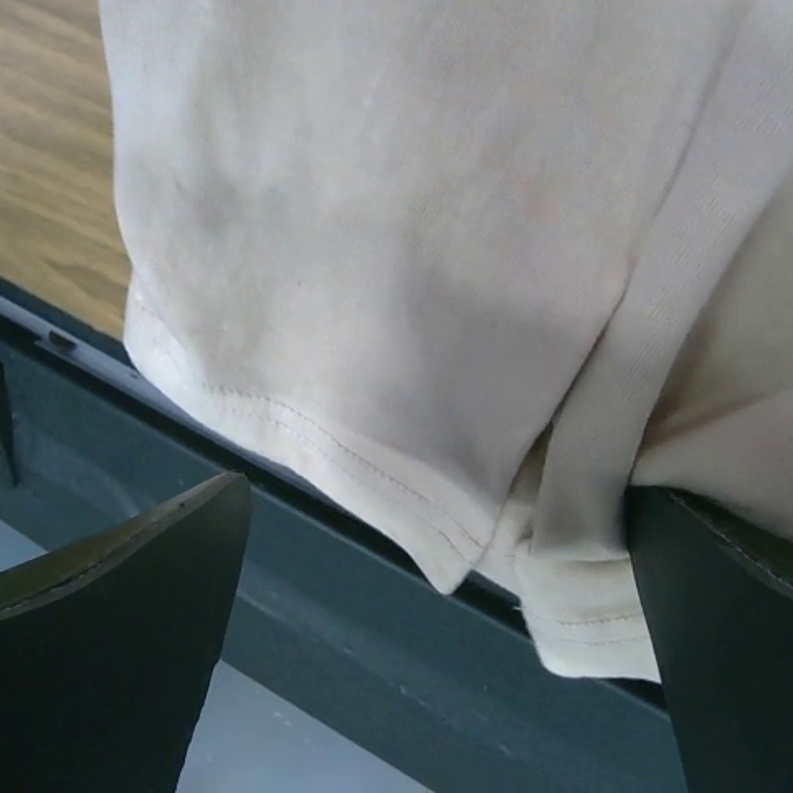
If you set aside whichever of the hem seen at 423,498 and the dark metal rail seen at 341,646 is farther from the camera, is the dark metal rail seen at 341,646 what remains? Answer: No
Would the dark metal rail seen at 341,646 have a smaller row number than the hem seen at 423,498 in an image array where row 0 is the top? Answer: No
